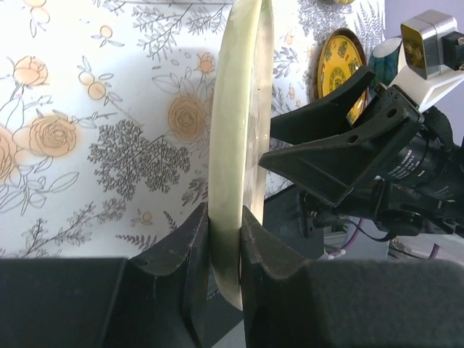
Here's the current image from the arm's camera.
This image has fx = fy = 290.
What's the distance from my viewpoint to the white plate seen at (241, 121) (m)?
0.114 m
What's the lateral misalignment of the white plate relative to the jaws (m)?
right by 0.007 m
